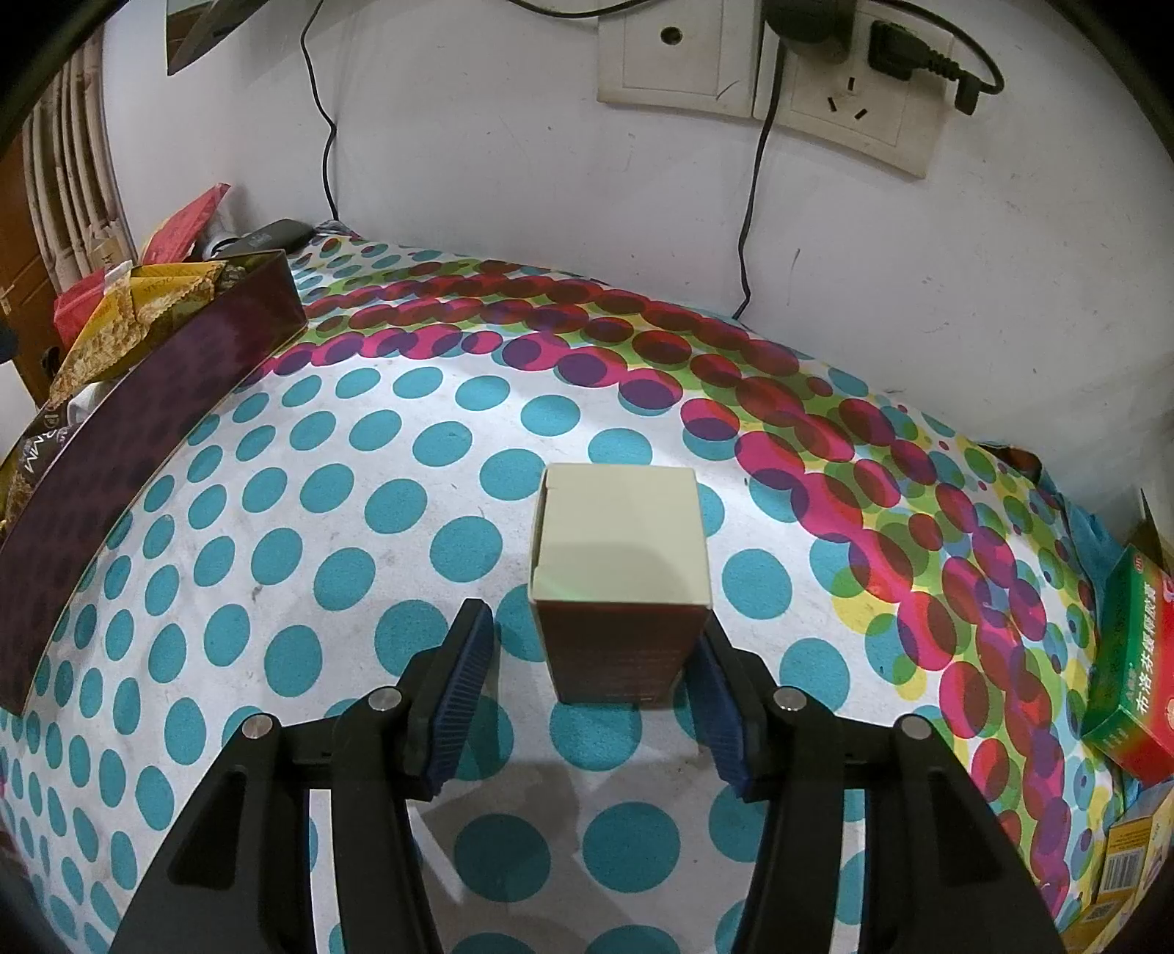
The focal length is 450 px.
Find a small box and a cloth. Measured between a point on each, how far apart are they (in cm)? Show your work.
Small box: pixel (622, 580), depth ≈ 6.8 cm
Cloth: pixel (367, 514), depth ≈ 15.1 cm
Difference in the image plane ≈ 8.5 cm
Depth difference = 15.1 − 6.8 = 8.3 cm
Straight-line distance = √(difference in the image plane² + depth difference²) = √(8.5² + 8.3²) = 11.9 cm
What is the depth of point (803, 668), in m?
0.12
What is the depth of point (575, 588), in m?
0.07
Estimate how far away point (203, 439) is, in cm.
17.9
